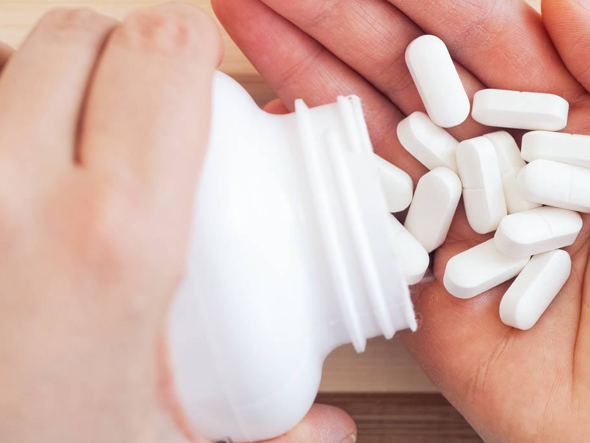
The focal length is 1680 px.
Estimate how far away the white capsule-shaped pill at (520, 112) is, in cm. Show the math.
Endpoints: (472, 105), (567, 114)
Actual size ~ 2.0 cm
Size in pixels = sqrt((567 - 472)**2 + (114 - 105)**2) = 95 px
Distance from the camera = focal length * actual size / size in pixels = 1680 * 2.0 / 95 = 35.4 cm
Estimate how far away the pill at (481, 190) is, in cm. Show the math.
Endpoints: (472, 138), (490, 232)
Actual size ~ 2.0 cm
Size in pixels = sqrt((490 - 472)**2 + (232 - 138)**2) = 96 px
Distance from the camera = focal length * actual size / size in pixels = 1680 * 2.0 / 96 = 35.0 cm
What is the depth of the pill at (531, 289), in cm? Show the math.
Endpoints: (563, 250), (507, 325)
Actual size ~ 2.0 cm
Size in pixels = sqrt((563 - 507)**2 + (325 - 250)**2) = 94 px
Distance from the camera = focal length * actual size / size in pixels = 1680 * 2.0 / 94 = 35.7 cm
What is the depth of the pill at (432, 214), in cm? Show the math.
Endpoints: (447, 167), (419, 243)
Actual size ~ 1.7 cm
Size in pixels = sqrt((447 - 419)**2 + (243 - 167)**2) = 81 px
Distance from the camera = focal length * actual size / size in pixels = 1680 * 1.7 / 81 = 35.3 cm
